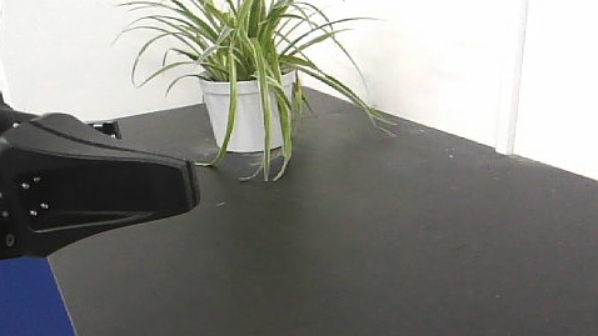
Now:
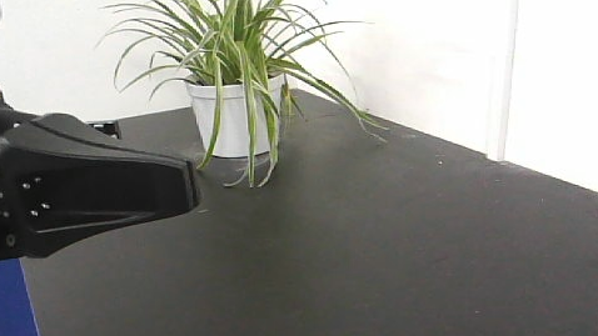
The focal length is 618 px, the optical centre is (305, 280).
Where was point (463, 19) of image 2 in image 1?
[473, 16]
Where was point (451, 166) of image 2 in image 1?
[461, 160]
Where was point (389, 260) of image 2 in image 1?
[406, 249]
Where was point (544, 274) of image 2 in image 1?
[558, 261]
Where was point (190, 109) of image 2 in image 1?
[203, 105]
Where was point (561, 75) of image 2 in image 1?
[570, 70]
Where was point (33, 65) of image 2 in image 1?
[45, 63]
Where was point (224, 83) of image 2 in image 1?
[238, 79]
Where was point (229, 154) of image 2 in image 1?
[243, 149]
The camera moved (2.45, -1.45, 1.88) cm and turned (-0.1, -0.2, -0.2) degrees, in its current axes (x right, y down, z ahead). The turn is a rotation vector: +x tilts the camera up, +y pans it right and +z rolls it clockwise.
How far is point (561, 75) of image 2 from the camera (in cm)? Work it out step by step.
Same point in image 1: (570, 70)
Lens distortion: small
Corrected for the turn = (570, 70) rotated by (0.1, 0.2, 0.2) degrees = (573, 69)
Disparity in x = 573 − 561 = 12 px
Pixels from centre = 573 − 305 = 268 px
Depth = (focal length × move right − pixels from centre × move ahead) / disparity = (618 × 2.45 − 268 × 1.88) / 12 = (1514.1 − 503.84) / 12 = 1010.26 / 12 = 84.2 cm
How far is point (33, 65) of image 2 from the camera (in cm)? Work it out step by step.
Same point in image 1: (45, 63)
Lens distortion: small
Corrected for the turn = (45, 63) rotated by (0.1, 0.2, 0.2) degrees = (48, 61)
Disparity in x = 48 − 33 = 15 px
Pixels from centre = 48 − 305 = -257 px
Depth = (focal length × move right − pixels from centre × move ahead) / disparity = (618 × 2.45 − (-257) × 1.88) / 15 = (1514.1 − (-483.16)) / 15 = 1997.26 / 15 = 133.2 cm
